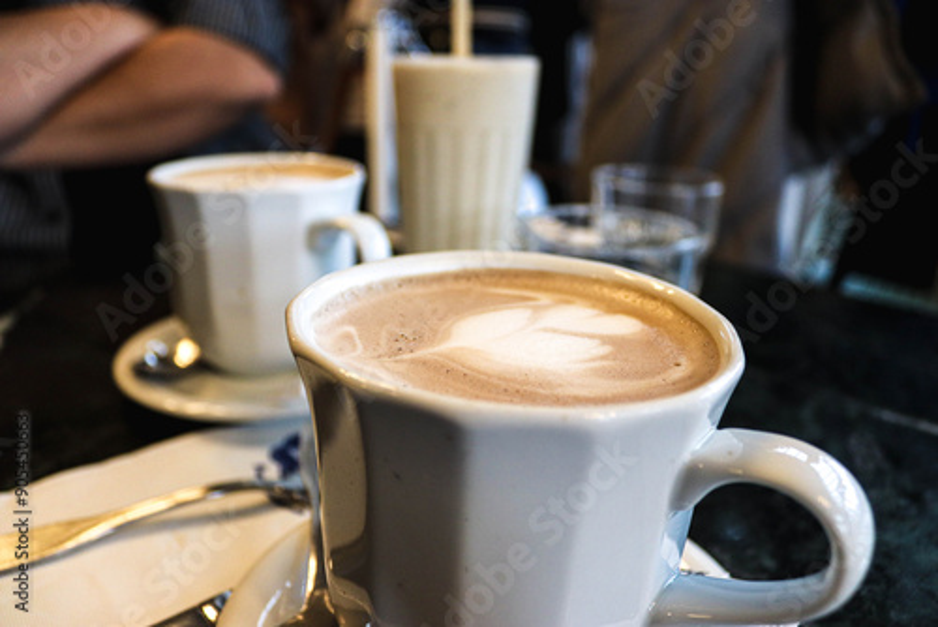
(1) What's the camera's distance to the clear drinking glass seen at <657, 218>?
Solution: 20.5 inches.
(2) What's the camera's distance to the white ceramic coffee cup seen at <256, 246>?
Solution: 14.7 inches.
(3) What's the camera's distance to pixel <0, 458>?
Solution: 13.2 inches.
(4) What's the camera's distance to pixel <408, 404>?
Solution: 8.8 inches.
(5) What's the camera's distance to pixel <651, 196>?
Solution: 22.1 inches.
(6) What's the camera's distance to pixel <725, 470>?
Solution: 9.1 inches.
